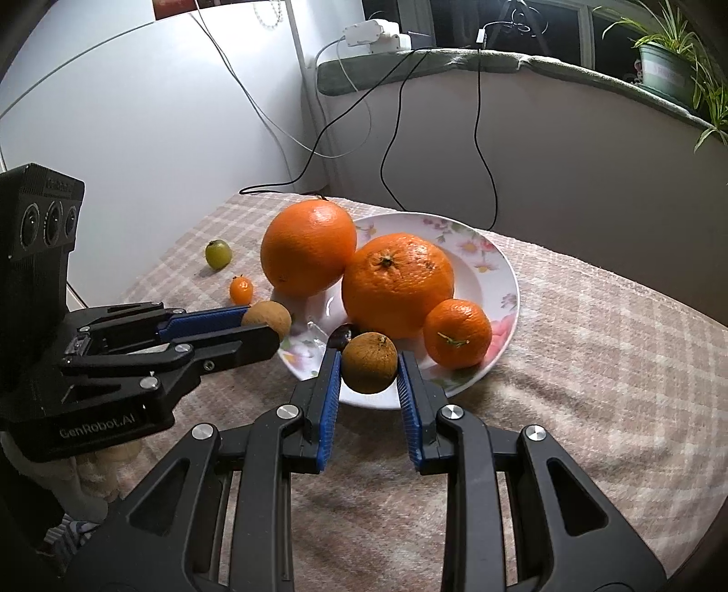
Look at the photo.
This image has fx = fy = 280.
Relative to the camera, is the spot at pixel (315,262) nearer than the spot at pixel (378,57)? yes
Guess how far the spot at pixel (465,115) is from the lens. 16.2 inches
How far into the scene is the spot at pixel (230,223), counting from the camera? 15.0 inches
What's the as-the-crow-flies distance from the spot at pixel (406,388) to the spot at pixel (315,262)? 4.0 inches
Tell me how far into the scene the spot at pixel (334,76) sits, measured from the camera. 18.6 inches
